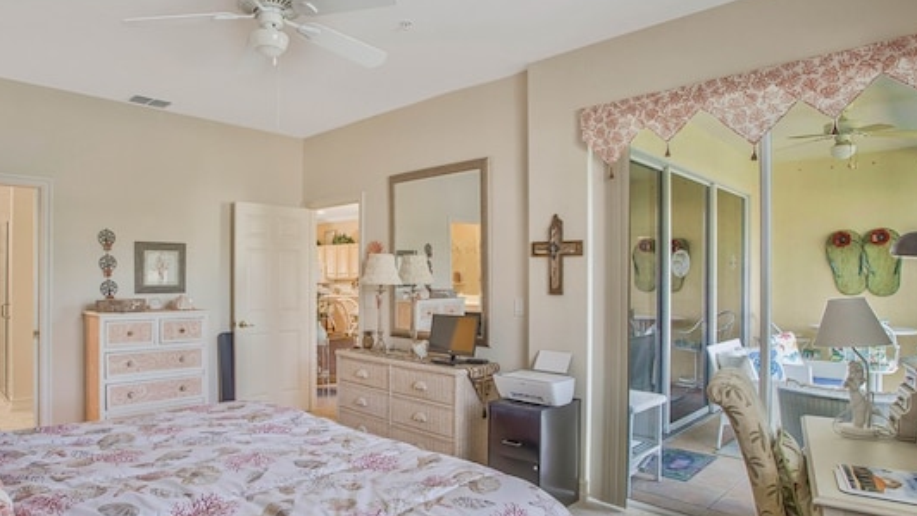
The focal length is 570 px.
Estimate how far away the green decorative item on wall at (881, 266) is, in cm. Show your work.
Edges: (878, 227), (883, 297)
Real span ≈ 32.8 cm
Span in pixels = √((883 − 878)² + (297 − 227)²) = 70 px
Distance from the camera = focal length × real span ÷ span in pixels = 570 × 32.8 ÷ 70 = 267.1 cm
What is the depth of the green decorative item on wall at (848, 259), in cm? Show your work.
Edges: (841, 229), (848, 295)
Real span ≈ 32.6 cm
Span in pixels = √((848 − 841)² + (295 − 229)²) = 66 px
Distance from the camera = focal length × real span ÷ span in pixels = 570 × 32.6 ÷ 66 = 281.5 cm
